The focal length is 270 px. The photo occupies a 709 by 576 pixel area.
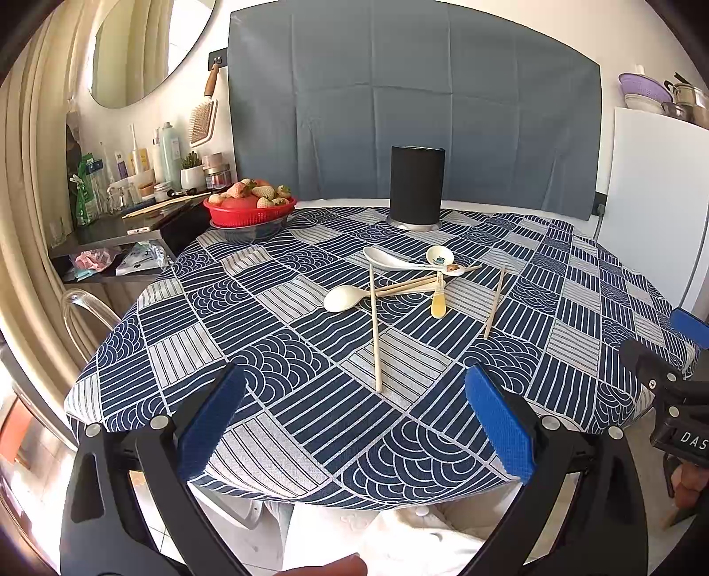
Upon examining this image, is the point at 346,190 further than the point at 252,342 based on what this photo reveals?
Yes

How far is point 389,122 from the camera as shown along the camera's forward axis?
0.590m

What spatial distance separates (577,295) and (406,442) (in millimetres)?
356

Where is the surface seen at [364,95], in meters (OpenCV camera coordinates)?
(0.027, -0.475, 0.552)

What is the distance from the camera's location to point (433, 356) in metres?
0.235

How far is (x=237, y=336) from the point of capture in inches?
10.20

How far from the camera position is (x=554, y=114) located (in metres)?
0.519

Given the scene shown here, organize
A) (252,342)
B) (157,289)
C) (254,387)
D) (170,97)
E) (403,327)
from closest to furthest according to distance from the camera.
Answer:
(254,387), (252,342), (403,327), (157,289), (170,97)

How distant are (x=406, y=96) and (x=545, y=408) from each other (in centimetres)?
69.3

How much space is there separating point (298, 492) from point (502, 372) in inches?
7.66

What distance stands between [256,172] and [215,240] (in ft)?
0.960

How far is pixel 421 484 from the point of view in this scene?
0.139 metres

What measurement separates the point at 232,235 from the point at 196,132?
32.4 centimetres

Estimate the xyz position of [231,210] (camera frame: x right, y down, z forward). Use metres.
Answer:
(-0.199, -0.127, 0.400)

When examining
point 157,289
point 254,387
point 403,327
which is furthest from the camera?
point 157,289

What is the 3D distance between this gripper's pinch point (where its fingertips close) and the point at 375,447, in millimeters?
81

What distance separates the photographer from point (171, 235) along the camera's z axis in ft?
1.387

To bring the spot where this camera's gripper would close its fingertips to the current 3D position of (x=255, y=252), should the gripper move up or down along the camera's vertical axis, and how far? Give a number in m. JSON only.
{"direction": "up", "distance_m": 0.091}

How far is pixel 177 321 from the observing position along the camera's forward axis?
274 millimetres

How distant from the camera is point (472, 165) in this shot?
63.8 centimetres

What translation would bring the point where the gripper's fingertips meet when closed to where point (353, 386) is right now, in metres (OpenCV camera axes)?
(0.000, 0.044, 0.080)

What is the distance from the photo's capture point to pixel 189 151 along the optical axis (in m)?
0.610

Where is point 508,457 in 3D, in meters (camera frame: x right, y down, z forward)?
(0.049, 0.054, 0.064)

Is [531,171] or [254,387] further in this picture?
[531,171]

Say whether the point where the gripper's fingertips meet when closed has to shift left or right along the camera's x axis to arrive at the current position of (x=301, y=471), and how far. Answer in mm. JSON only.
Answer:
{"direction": "left", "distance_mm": 34}

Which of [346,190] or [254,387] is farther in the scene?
[346,190]

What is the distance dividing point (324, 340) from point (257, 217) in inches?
10.51
